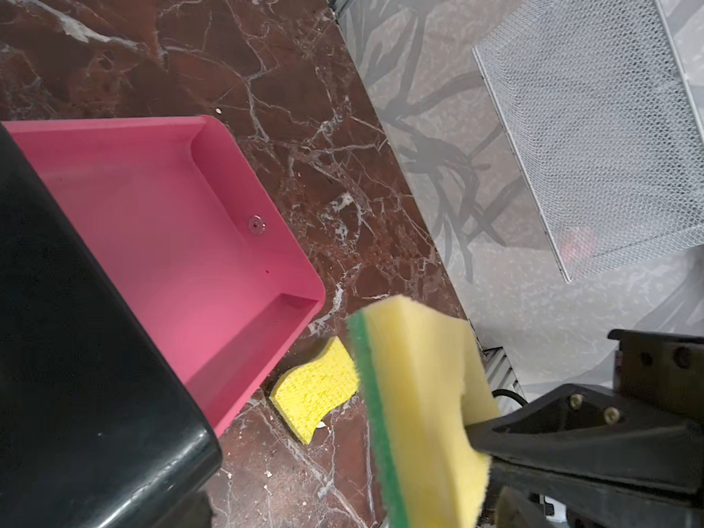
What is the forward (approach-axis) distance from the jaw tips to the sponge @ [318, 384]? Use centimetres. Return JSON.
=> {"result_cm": 26.1}
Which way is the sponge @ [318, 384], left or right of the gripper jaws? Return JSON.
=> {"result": "left"}
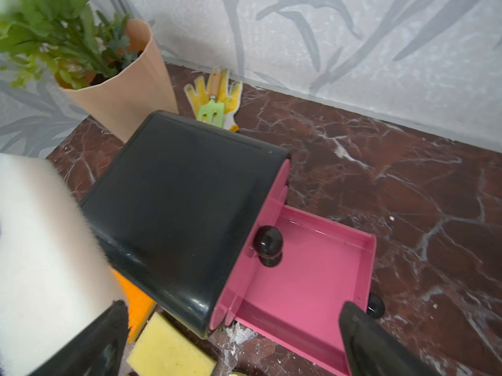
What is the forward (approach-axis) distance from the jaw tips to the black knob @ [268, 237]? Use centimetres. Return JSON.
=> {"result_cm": 10.4}
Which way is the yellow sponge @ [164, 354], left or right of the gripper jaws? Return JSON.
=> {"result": "left"}
